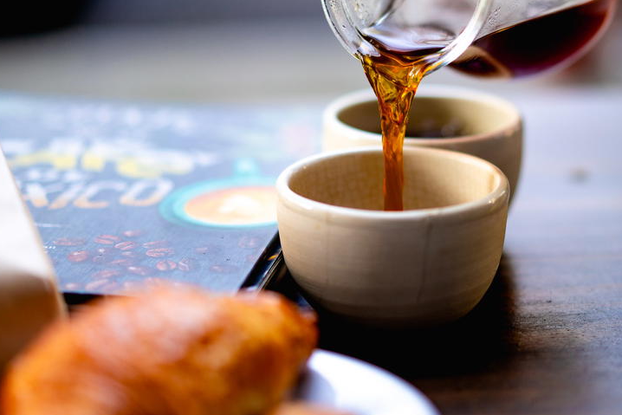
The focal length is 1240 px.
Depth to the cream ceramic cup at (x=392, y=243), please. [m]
Estimated at 0.444 metres.

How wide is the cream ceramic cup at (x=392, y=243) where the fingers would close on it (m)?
0.082 metres, roughly.

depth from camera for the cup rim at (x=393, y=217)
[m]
I'd say 0.443 metres.

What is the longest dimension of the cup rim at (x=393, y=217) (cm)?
8.5 centimetres end to end.

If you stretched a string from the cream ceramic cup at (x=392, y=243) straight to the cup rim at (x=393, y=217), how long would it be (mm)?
I get 10 millimetres.

